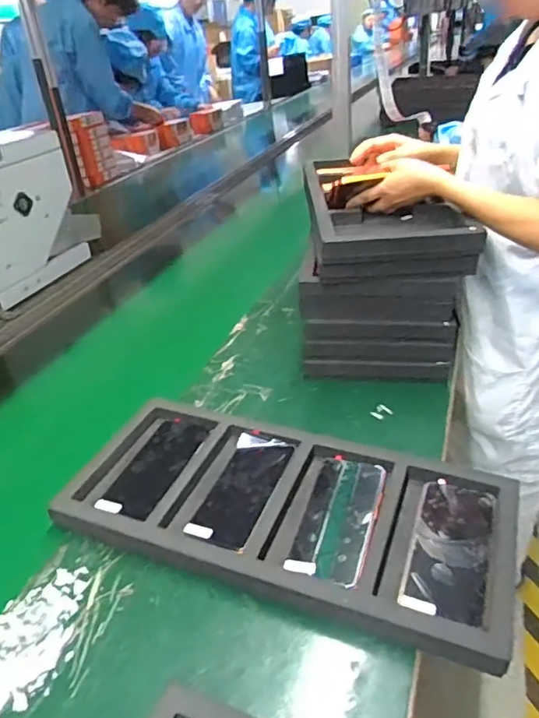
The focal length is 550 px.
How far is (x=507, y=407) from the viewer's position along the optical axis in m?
0.95

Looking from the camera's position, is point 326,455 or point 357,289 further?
point 357,289

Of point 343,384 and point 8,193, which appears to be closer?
point 343,384

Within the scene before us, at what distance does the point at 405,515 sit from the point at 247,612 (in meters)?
0.20

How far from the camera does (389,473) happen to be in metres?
0.64

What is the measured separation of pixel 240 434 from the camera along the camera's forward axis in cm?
71.7

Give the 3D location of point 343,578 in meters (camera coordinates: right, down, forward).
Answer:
(0.072, 0.212, 0.529)

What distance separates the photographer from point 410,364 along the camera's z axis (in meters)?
0.83

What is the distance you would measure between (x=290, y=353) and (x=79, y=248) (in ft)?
2.44

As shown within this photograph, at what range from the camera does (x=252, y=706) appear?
47.0 centimetres

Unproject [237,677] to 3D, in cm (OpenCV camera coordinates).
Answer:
(-2.9, 28.5, 49.1)

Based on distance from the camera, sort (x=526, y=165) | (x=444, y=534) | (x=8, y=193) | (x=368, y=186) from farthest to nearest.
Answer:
(x=8, y=193), (x=368, y=186), (x=526, y=165), (x=444, y=534)

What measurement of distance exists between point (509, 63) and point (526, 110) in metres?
0.15

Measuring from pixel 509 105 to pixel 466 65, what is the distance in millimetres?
1897

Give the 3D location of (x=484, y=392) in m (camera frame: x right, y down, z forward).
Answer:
(0.379, 0.058, 0.968)

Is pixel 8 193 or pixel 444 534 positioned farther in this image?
pixel 8 193

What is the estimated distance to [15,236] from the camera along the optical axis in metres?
1.18

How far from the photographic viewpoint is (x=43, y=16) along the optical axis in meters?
2.18

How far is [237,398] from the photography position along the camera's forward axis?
82.3 centimetres

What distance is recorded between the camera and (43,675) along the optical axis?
49.2 centimetres

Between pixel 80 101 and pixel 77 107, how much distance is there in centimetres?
3.2

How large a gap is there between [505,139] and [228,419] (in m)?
0.57

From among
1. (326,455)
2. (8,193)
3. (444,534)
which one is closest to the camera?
(444,534)
